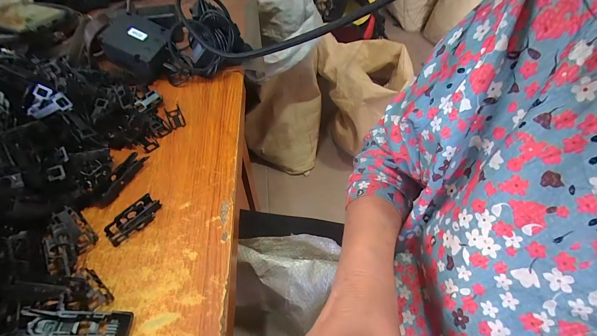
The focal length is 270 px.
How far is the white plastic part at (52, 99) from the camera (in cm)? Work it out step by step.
Edge pixels: (26, 108), (71, 108)
Actual size ≈ 4.8 cm
Size in pixels = 71 - 26 = 45 px
Depth = focal length · actual size / size in pixels = 270 · 4.8 / 45 = 28.8 cm
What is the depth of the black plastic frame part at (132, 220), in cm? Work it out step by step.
Edge pixels: (108, 238), (159, 200)
Actual size ≈ 6.2 cm
Size in pixels = √((159 - 108)² + (238 - 200)²) = 64 px
Depth = focal length · actual size / size in pixels = 270 · 6.2 / 64 = 26.2 cm
